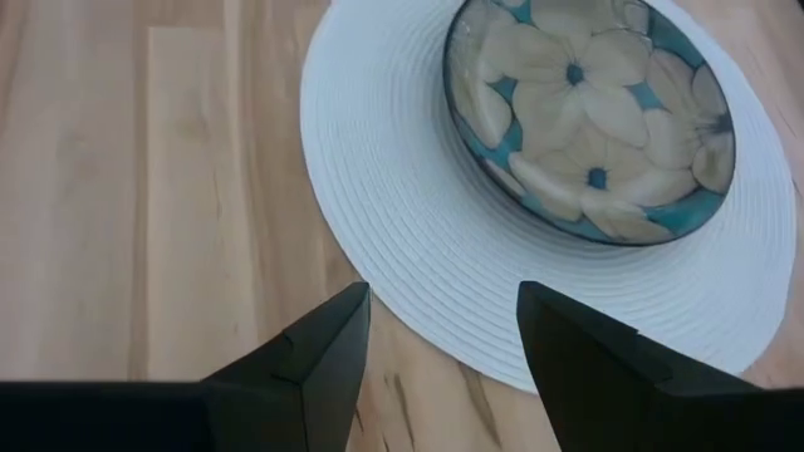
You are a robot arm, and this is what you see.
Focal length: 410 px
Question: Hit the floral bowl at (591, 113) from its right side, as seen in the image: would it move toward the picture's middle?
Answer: Yes.

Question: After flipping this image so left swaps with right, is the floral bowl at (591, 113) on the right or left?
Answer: Left.

